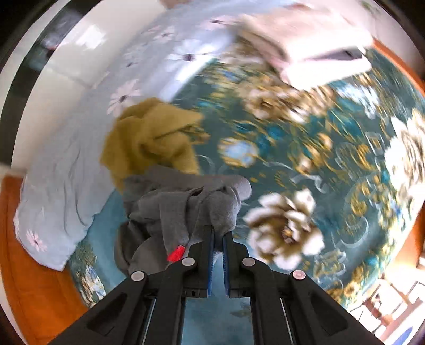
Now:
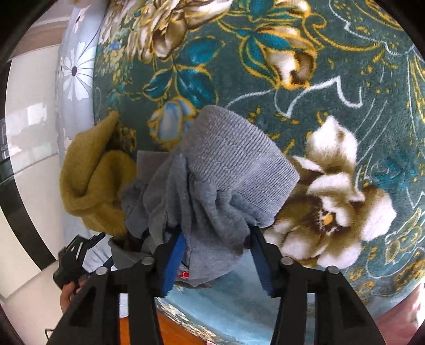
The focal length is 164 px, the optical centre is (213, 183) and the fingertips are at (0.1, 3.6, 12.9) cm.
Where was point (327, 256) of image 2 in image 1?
[280, 256]
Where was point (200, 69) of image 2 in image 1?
[269, 139]
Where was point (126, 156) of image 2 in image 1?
[189, 145]
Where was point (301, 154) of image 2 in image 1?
[288, 197]
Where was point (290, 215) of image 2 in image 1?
[270, 223]
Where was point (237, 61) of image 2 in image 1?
[286, 148]
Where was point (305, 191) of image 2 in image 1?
[283, 213]
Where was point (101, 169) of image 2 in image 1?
[173, 140]
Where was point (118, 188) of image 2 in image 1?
[175, 157]
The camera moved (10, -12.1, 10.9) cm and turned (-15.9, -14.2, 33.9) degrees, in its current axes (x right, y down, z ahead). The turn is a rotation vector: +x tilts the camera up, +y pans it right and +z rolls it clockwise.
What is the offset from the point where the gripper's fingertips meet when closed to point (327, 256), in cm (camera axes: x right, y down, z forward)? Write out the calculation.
Same point in image 1: (280, 256)
Lens distortion: too large to triangulate
Depth ≈ 13.3 cm
Right of the camera ≈ 12.3 cm
Down from the camera ≈ 7.9 cm
From the fingertips = (right, down, depth) - fingertips = (12.3, 7.9, 13.3) - (0.1, 3.6, 12.9) = (12.2, 4.3, 0.4) cm
Would the fingertips close on that exact spot? no
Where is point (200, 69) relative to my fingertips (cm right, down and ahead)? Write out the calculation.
Same point in image 1: (269, 139)
Lens distortion: too large to triangulate
Depth ≈ 13.3 cm
Right of the camera ≈ -1.4 cm
Down from the camera ≈ -11.4 cm
From the fingertips = (right, down, depth) - fingertips = (-1.4, -11.4, 13.3) - (0.1, 3.6, 12.9) = (-1.5, -15.0, 0.4) cm
Would the fingertips close on that exact spot? no
